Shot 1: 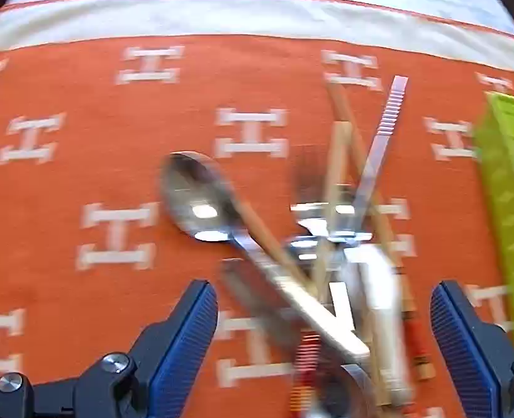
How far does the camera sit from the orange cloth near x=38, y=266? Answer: 22 centimeters
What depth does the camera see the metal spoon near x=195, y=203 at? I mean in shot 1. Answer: 24 centimeters
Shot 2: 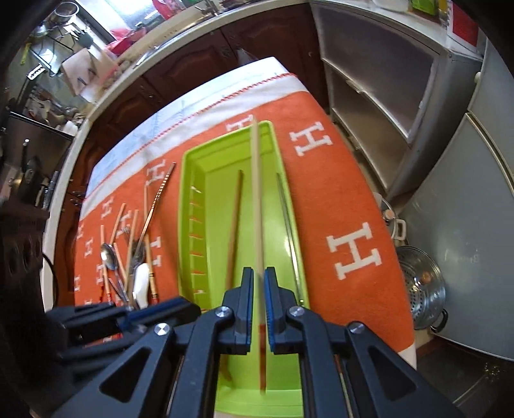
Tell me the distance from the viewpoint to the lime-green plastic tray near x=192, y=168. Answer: 24 centimeters
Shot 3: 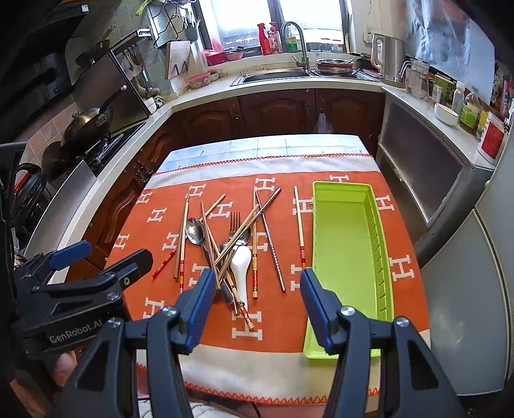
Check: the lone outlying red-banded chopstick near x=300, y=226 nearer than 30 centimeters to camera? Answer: no
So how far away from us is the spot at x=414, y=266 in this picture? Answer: 26 centimeters
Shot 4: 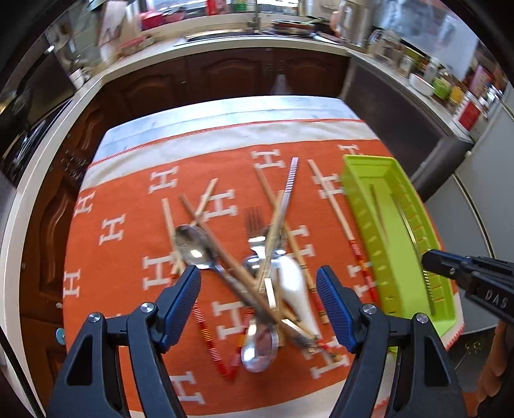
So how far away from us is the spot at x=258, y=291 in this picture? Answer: 20 centimeters
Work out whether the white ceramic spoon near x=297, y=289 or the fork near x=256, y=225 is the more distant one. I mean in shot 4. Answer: the fork
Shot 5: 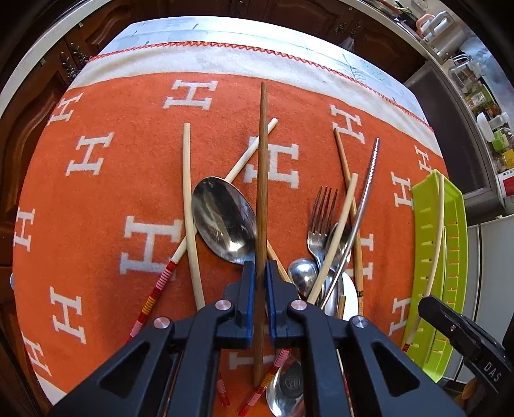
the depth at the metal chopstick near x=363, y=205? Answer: 16 centimeters
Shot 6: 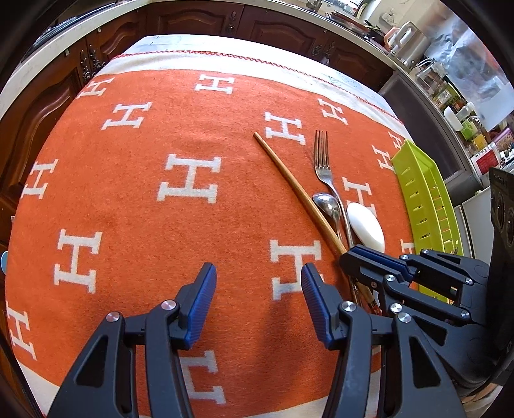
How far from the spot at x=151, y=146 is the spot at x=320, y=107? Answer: 23 centimeters
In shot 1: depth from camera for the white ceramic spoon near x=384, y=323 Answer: 21 centimeters
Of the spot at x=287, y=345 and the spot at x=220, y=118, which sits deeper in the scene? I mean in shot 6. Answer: the spot at x=220, y=118
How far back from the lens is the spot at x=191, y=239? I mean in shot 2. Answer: 20 centimeters
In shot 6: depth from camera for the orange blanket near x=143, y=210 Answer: 13 centimeters
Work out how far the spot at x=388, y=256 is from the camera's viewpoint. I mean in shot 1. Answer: 24 centimeters
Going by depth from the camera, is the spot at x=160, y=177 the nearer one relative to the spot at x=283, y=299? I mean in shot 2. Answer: no
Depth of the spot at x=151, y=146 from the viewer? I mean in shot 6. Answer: 15 centimeters
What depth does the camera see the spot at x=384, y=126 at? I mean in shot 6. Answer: 30 centimeters
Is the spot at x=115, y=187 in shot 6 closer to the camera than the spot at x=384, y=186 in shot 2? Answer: yes
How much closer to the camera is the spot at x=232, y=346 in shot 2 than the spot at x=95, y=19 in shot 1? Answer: 26 centimeters
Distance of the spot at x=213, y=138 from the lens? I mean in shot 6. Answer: 17 centimeters
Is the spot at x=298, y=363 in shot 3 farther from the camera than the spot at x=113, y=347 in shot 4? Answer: yes
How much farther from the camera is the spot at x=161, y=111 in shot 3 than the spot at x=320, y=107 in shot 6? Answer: 54 centimeters
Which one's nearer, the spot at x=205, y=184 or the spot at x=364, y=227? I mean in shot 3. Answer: the spot at x=364, y=227
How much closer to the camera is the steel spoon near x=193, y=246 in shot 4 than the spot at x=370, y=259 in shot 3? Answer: 6 centimeters
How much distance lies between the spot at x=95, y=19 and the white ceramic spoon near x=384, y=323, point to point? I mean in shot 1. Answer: 36 centimeters
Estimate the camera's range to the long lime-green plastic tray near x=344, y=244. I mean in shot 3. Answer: 32 centimeters
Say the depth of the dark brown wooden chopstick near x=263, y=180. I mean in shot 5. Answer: 13 centimeters
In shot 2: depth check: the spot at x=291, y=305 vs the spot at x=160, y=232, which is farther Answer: the spot at x=160, y=232
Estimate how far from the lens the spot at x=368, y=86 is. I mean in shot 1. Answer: 31 centimeters
